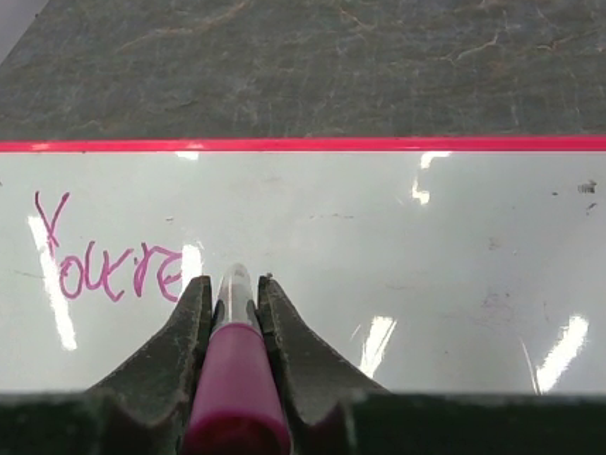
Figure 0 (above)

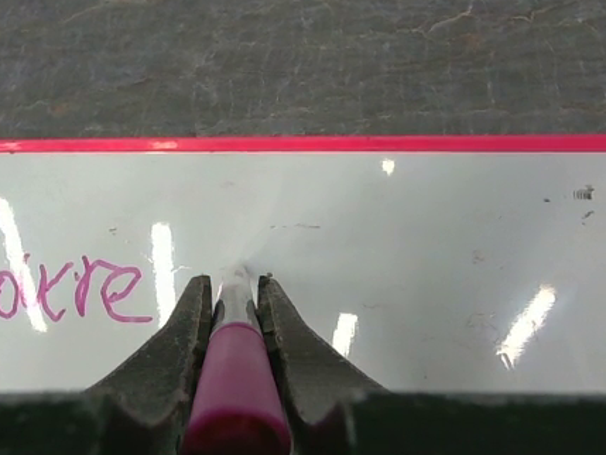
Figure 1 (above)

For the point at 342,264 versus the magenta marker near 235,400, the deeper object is the point at 342,264.
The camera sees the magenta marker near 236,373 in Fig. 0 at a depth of 3.3 inches.
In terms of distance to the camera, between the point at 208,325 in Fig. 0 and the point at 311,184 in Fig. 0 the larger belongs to the point at 311,184 in Fig. 0.
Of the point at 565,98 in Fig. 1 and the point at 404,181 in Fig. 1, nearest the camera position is the point at 404,181 in Fig. 1.
